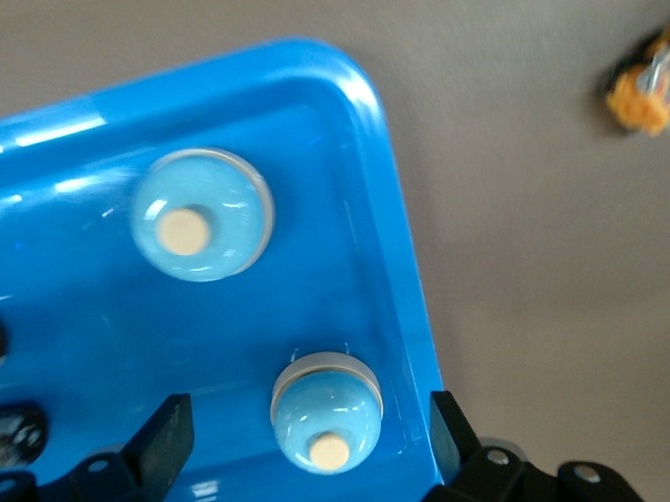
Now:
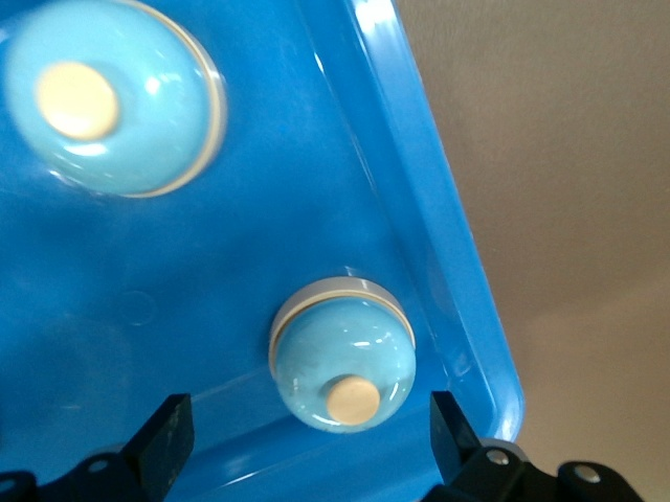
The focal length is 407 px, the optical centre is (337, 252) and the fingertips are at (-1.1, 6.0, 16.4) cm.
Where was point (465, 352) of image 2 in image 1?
[419, 423]
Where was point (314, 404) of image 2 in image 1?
[300, 449]
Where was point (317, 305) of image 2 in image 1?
[314, 374]
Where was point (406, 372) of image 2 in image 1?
[372, 434]
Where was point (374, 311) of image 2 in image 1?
[355, 384]
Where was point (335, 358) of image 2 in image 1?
[321, 418]
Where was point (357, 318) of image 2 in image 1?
[342, 388]
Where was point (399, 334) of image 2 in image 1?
[371, 404]
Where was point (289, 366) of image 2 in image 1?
[286, 417]
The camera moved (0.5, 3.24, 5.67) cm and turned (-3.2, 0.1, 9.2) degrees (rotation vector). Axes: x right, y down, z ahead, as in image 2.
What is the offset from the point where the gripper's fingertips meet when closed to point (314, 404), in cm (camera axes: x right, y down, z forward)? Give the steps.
Same point in image 1: (300, 449)
Lens distortion: small, but the parallax is too slight for a reliable depth
Estimated depth ≈ 15.0 cm
Right of the camera = (x - centre x) · depth / focal length = (314 - 337) · 15.0 / 407 = -0.8 cm
Down from the camera = (y - centre y) · depth / focal length = (404 - 252) · 15.0 / 407 = 5.6 cm
Offset = (right, down, depth) - fingertips = (-0.8, 5.6, 15.0) - (-1.1, 6.0, 16.4) = (0.3, -0.4, -1.4) cm
Is that point where the fingertips would close? yes
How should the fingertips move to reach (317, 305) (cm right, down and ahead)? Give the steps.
Same point in image 1: (314, 374)
Lens distortion: small
With the camera's turn undone = (314, 374) rotated by (3.2, -0.1, -9.2) degrees = (331, 352)
Parallax in y = 352 - 305 = 47 px
Pixels from centre = 352 - 252 = 100 px
Depth = (focal length · move down - pixels from centre · move ahead) / parallax = (407 · 3.24 - 100 · 5.67) / 47 = (1318.68 - 567) / 47 = 751.68 / 47 = 16.0 cm
Right of the camera = (x - centre x) · depth / focal length = (317 - 337) · 16.0 / 407 = -0.8 cm
Down from the camera = (y - centre y) · depth / focal length = (305 - 252) · 16.0 / 407 = 2.1 cm
Offset = (right, down, depth) - fingertips = (-0.8, 2.1, 16.0) - (-1.1, 6.0, 16.4) = (0.3, -3.9, -0.4) cm
Is that point where the fingertips would close? no
